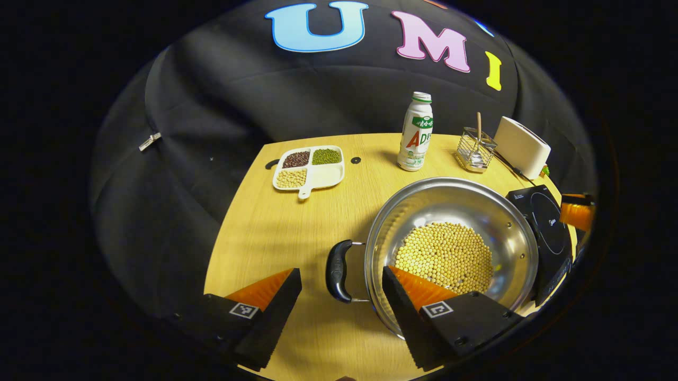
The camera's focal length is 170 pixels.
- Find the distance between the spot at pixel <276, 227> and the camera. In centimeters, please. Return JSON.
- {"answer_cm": 28.4}
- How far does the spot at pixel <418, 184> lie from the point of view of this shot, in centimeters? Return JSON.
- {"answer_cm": 22.9}
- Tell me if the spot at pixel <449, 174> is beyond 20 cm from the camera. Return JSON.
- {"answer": true}
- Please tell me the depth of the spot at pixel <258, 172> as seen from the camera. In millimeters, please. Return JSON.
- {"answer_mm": 412}
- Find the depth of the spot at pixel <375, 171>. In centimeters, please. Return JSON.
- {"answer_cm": 38.5}
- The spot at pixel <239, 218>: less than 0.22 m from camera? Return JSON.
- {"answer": false}
